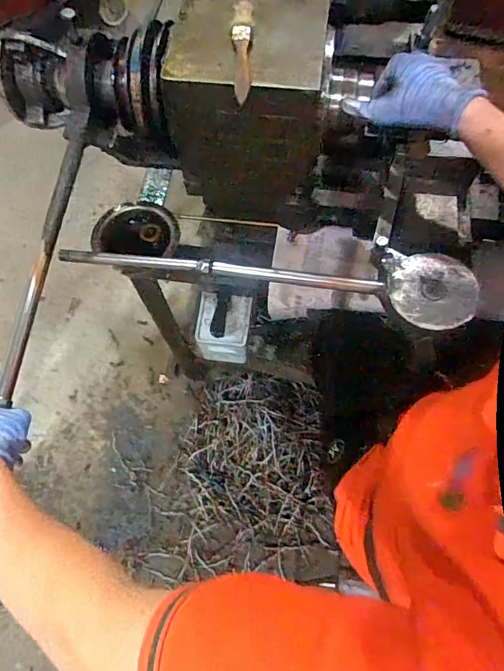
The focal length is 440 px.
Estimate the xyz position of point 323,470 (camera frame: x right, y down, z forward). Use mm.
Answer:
(199, 377, 1211)

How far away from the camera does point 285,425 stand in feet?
3.989

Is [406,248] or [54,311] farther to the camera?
[54,311]

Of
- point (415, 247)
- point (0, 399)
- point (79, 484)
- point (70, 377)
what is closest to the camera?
point (0, 399)

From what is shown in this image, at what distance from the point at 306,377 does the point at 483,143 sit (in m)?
0.731

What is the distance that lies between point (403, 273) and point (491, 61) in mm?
448

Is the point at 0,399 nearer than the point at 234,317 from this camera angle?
Yes

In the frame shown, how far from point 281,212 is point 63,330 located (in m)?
1.077

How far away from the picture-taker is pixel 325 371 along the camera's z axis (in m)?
1.090

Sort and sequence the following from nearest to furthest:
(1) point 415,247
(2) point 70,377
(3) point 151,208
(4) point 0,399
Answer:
(4) point 0,399, (1) point 415,247, (3) point 151,208, (2) point 70,377

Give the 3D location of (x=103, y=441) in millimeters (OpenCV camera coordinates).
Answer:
(-451, 322, 1320)

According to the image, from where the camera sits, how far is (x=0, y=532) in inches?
12.94

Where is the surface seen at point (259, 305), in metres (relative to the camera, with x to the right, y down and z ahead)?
(0.018, -0.072, 1.061)

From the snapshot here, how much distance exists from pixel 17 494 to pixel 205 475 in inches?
36.88

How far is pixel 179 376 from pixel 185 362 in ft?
0.165

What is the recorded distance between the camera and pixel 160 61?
1.595ft

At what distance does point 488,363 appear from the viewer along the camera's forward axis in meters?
0.935

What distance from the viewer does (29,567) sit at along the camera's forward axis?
0.985ft

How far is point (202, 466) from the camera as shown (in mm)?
1261

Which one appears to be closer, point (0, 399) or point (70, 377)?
point (0, 399)

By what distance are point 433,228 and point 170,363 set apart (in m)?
1.021

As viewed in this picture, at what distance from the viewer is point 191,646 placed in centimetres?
21.7

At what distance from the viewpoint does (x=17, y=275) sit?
1.652 m
